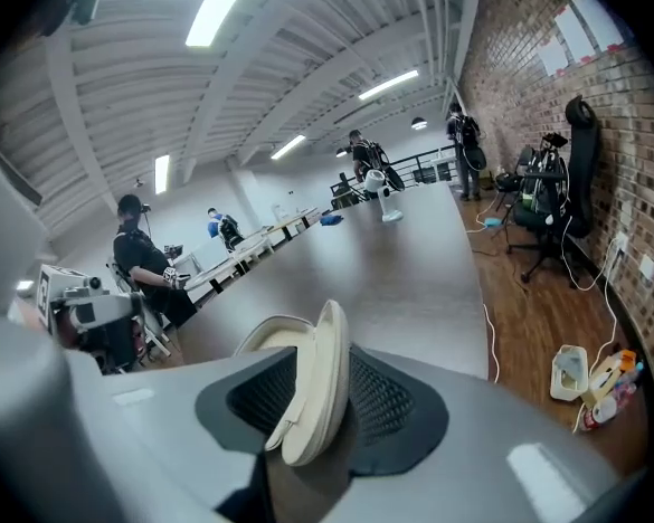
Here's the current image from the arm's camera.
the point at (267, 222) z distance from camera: 4.5 metres
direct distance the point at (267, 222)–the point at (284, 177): 1.7 metres
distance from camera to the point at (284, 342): 0.2 metres
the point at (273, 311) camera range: 0.4 metres
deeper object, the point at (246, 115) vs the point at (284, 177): the point at (284, 177)
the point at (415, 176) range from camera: 3.9 metres
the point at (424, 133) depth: 3.8 metres
